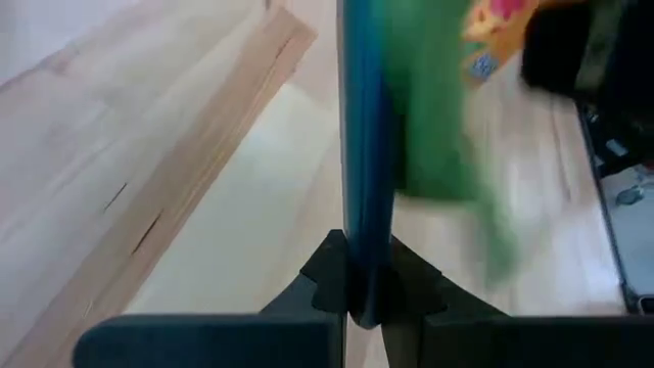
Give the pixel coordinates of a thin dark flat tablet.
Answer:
(362,153)

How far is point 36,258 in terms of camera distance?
13.3 cm

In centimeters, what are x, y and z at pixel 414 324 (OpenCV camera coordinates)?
(1.5, 2.5, 6.0)

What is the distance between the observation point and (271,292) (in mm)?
178

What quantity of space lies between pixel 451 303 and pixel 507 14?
35.0 centimetres

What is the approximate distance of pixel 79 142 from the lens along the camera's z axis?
16.4 cm

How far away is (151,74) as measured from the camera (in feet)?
0.68

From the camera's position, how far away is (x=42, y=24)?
18.4 centimetres

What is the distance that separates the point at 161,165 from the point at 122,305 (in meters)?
0.07

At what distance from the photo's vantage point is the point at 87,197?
0.503 ft

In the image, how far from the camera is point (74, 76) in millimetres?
179

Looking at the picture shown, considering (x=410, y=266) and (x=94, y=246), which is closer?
(x=410, y=266)

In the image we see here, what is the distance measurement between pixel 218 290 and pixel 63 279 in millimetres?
63

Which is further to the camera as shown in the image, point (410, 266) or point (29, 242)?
point (29, 242)

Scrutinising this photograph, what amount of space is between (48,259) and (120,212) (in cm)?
3.3

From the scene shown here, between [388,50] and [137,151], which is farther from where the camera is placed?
[137,151]

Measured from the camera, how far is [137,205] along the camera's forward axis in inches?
6.42

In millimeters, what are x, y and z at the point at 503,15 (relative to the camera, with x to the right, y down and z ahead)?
(167, -166, 316)
